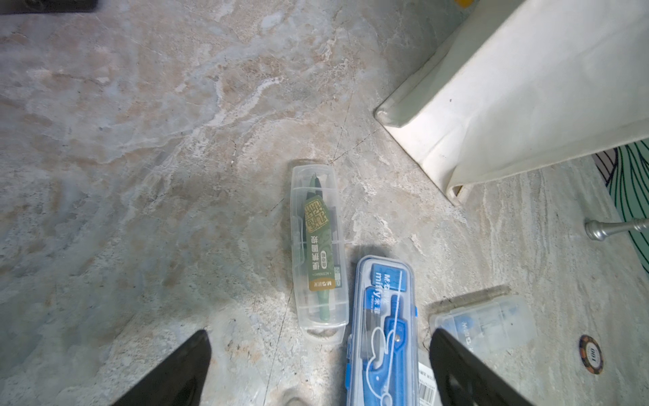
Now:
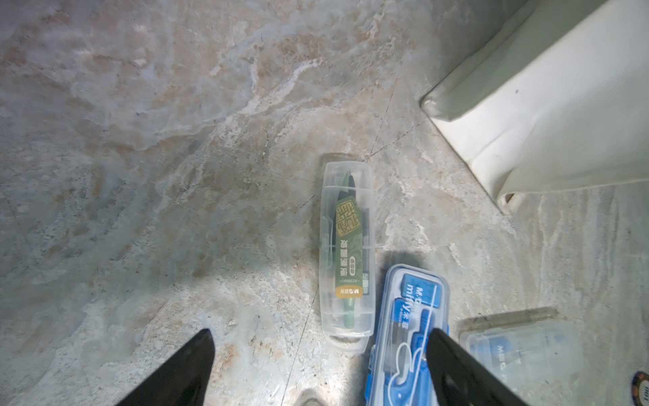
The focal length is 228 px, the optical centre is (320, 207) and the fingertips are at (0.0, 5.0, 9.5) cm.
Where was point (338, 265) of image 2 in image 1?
[310, 260]
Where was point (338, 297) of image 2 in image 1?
[313, 292]
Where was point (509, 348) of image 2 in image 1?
[472, 324]
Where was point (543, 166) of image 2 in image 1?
[478, 161]
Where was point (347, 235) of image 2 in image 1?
[317, 231]
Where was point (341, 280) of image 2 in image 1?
[314, 274]
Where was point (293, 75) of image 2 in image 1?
[257, 91]
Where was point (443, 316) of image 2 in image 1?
[411, 299]
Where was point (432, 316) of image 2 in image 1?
[400, 300]
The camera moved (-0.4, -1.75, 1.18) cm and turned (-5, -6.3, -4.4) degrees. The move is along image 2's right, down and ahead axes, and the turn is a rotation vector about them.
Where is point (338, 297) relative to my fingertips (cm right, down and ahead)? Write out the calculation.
Same point in image 1: (313, 292)
Lens distortion: small
Without the rotation = (313, 292) rotated by (5, 6.3, 4.4) degrees = (332, 270)
Parallax in y = 270 - 297 = -27 px
Pixels from centre = 270 - 207 = 63 px
Depth = (focal length * move down - pixels from centre * move ahead) / parallax = (228 * (-1.75) - 63 * 1.18) / (-27) = (-399 - 74.34) / (-27) = -473.34 / (-27) = 17.5 cm
Right of the camera ~ 1.4 cm
Down from the camera ~ 6.5 cm
From the fingertips = (right, down, depth) - fingertips = (1.4, 6.5, 17.5) - (0.0, 5.0, 9.5) = (1.4, 1.5, 8.0) cm
Between the fingers? no
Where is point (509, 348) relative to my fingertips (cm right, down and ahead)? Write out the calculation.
Same point in image 1: (472, 324)
Lens distortion: small
Without the rotation = (472, 324) rotated by (5, 6.3, 4.4) degrees = (494, 321)
Parallax in y = 321 - 348 = -27 px
Pixels from centre = 321 - 207 = 114 px
Depth = (focal length * move down - pixels from centre * move ahead) / parallax = (228 * (-1.75) - 114 * 1.18) / (-27) = (-399 - 134.52) / (-27) = -533.52 / (-27) = 19.8 cm
Right of the camera ~ 16.5 cm
Down from the camera ~ 11.5 cm
From the fingertips = (right, down, depth) - fingertips = (16.5, 11.5, 19.8) - (0.0, 5.0, 9.5) = (16.5, 6.5, 10.3) cm
Between the fingers? no
